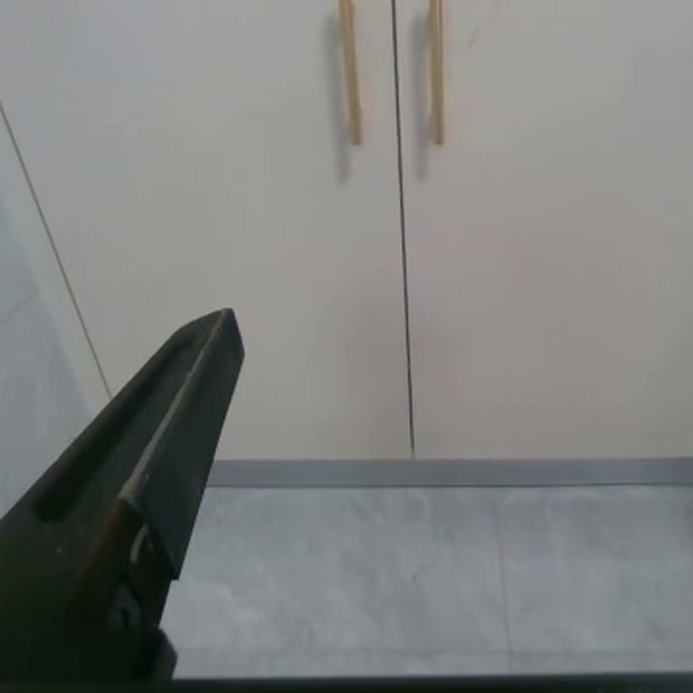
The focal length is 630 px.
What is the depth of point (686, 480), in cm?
97.9
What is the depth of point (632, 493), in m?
0.972
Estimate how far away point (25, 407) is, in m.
0.698
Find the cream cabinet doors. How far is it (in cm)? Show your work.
Position in the image: (391, 230)
Edge pixels: (52, 234), (401, 220)
Size in the image = √((401 - 52)² + (234 - 220)²) = 349 px
Real size ≈ 38.4 cm
Distance = focal length · real size / size in the image = 630 · 38.4 / 349 = 69.3 cm
